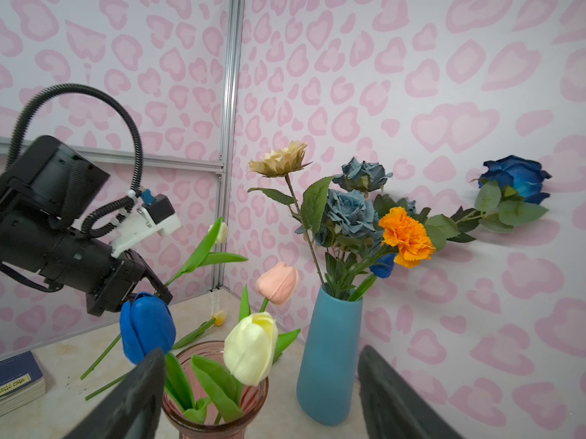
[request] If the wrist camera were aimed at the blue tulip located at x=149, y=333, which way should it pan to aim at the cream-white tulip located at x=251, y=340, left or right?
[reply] right
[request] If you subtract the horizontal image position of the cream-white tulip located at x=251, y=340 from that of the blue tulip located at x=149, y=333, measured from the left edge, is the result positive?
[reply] no
